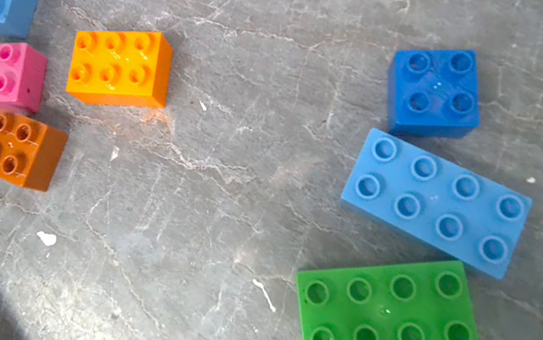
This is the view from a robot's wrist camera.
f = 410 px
Check: the spot at pixel 165,196 nearer than 40 cm to camera? Answer: yes
Tell me how far into the scene the spot at pixel 460,316 sits, measured from the camera. Answer in centimeters. Answer: approximately 16.2 cm
How far is the spot at pixel 354,330 from where the picture was taken in centimeters? Answer: approximately 16.3 cm
Which of the spot at pixel 510,273 and the spot at pixel 198,65 is the camera farther from? Answer: the spot at pixel 198,65
